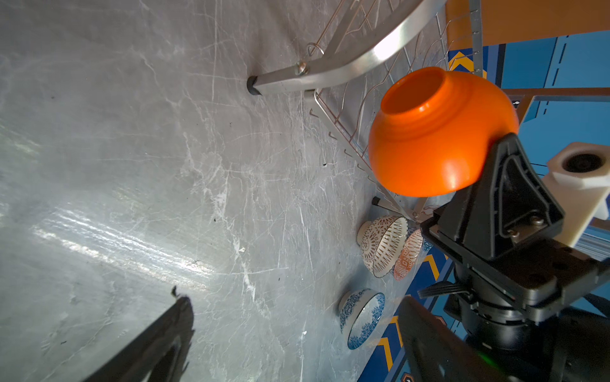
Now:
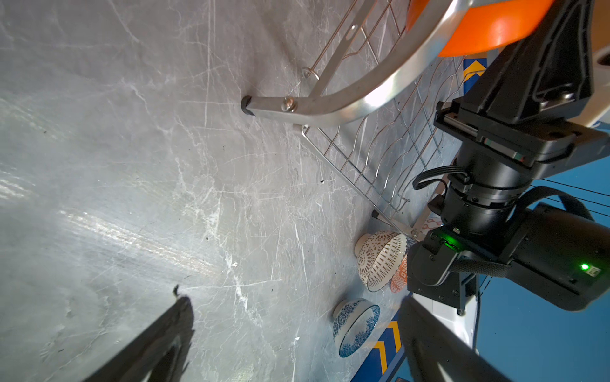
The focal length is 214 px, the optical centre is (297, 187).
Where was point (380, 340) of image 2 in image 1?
[384, 336]
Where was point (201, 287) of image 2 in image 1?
[209, 274]
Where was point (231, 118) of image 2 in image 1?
[237, 94]
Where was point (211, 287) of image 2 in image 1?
[219, 274]
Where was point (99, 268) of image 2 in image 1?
[106, 249]
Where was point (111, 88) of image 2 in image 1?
[121, 56]
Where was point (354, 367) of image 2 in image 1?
[360, 365]
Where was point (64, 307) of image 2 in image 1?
[69, 292]
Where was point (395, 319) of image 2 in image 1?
[396, 315]
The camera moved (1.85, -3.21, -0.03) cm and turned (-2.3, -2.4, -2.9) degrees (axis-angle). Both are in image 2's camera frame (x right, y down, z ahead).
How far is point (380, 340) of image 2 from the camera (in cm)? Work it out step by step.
In image 1: (384, 336)
Lens distortion: small, but non-square pixels can throw off triangulation
Depth by eye ≈ 77.4 cm
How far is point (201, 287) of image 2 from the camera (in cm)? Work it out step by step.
In image 1: (209, 274)
Lens distortion: small, but non-square pixels can throw off triangulation
Depth by eye ≈ 24.7 cm
